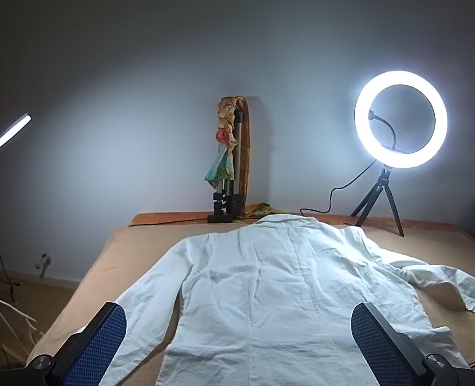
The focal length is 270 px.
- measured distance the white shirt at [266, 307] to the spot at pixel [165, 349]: 0.166m
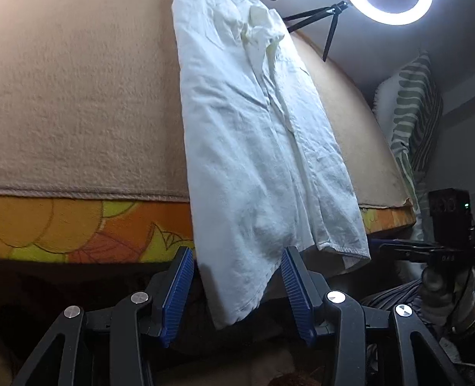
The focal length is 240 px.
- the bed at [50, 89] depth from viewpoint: 0.109m
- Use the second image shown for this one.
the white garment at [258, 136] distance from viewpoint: 0.190m
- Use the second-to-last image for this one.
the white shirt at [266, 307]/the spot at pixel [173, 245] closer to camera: the white shirt at [266, 307]
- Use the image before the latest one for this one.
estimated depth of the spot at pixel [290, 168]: 0.709m
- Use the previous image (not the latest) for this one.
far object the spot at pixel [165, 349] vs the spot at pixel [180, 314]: the spot at pixel [180, 314]
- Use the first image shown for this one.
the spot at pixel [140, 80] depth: 0.656m
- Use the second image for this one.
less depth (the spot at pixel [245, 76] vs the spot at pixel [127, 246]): the spot at pixel [127, 246]
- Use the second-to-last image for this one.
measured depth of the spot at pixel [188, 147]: 0.713m
